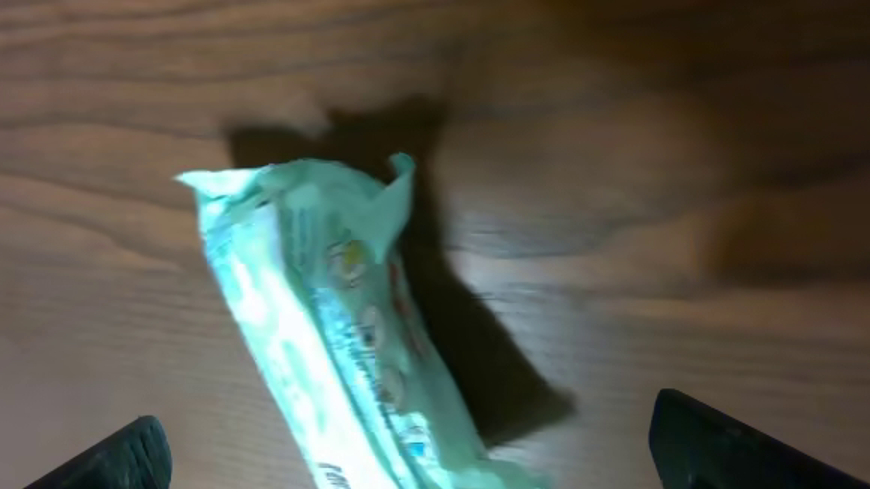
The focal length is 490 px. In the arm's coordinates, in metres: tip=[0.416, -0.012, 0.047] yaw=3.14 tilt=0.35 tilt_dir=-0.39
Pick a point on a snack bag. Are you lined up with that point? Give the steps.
Snack bag: at (300, 218)
Going straight down, the gripper lands at: (456, 330)
Gap right in the picture ~ -0.030 m
Gap up in the picture ~ 0.039 m
Picture right, in the arm's axes = (cos(yaw), sin(yaw)) = (cos(3.14), sin(3.14)) = (-1.000, 0.002)
Picture up, in the arm's axes = (-sin(yaw), cos(yaw)) = (-0.002, -1.000)
Move = gap right * picture right + gap up * picture up = -0.030 * (-1.000, 0.002) + 0.039 * (-0.002, -1.000) = (0.030, -0.039) m
New position = tip + move = (0.416, -0.012) + (0.030, -0.039) = (0.446, -0.051) m
Length of the move = sqrt(0.030**2 + (-0.039)**2) = 0.049 m
Lined up (within 0.02 m)? 0.049 >= 0.02, so no
